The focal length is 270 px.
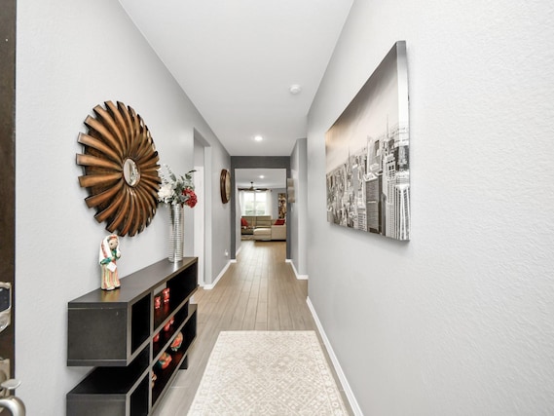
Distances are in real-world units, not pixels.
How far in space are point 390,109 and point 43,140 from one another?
1432mm

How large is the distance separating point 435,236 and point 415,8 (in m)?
0.84

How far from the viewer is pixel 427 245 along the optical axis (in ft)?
3.07

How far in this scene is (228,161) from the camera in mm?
6091

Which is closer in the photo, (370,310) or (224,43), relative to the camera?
(370,310)

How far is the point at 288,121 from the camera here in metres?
3.99

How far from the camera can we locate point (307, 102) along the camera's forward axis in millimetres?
3309

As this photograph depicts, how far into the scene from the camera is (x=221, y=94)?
3.06 meters

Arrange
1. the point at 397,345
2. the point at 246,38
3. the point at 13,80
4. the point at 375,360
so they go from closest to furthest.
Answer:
1. the point at 13,80
2. the point at 397,345
3. the point at 375,360
4. the point at 246,38

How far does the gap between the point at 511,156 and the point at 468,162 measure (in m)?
0.13

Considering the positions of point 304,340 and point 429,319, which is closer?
point 429,319

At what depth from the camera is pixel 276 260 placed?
22.6 feet

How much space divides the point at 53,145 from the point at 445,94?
1.52 meters

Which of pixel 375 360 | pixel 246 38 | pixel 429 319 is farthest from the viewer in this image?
pixel 246 38

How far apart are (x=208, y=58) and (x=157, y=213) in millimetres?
1404

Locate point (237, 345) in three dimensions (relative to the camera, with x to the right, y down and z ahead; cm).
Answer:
(-38, 129, 253)

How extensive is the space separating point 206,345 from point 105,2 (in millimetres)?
2706

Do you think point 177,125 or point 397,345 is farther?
point 177,125

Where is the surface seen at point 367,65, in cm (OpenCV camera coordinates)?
(50, -78, 149)

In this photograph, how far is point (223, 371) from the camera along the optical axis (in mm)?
2128

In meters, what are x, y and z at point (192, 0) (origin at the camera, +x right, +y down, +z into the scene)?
(-0.53, -1.29, 1.67)

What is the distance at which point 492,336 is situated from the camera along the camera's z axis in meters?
0.67

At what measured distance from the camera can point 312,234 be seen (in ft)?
11.1
